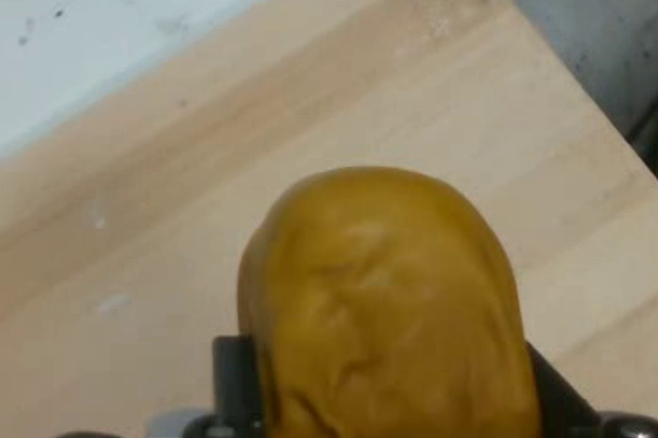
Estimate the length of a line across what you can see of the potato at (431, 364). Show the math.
Physical size ≈ 3.9 cm
Edge pixels: (264, 396), (527, 346)
Size in pixels = √((527 - 264)² + (396 - 346)²) = 268 px
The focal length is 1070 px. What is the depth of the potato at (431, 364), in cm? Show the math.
Distance from the camera = focal length · physical size / size in pixels = 1070 · 3.9 / 268 = 15.6 cm
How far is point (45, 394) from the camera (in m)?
0.32
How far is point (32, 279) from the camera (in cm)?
32.6
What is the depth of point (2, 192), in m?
0.33
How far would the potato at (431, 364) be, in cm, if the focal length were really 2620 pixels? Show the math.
Distance from the camera = focal length · physical size / size in pixels = 2620 · 3.9 / 268 = 38.1 cm
